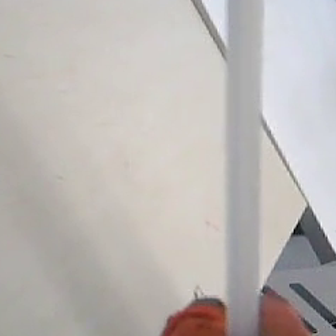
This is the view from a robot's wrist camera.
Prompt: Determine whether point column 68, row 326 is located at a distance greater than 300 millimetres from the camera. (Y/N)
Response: Y

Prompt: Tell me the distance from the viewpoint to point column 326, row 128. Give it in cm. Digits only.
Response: 100.2

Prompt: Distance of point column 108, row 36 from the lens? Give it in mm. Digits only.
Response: 617

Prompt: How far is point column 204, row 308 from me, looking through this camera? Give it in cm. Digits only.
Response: 11.0

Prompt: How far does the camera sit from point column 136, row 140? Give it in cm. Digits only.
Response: 58.3

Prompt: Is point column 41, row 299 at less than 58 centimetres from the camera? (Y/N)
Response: Y

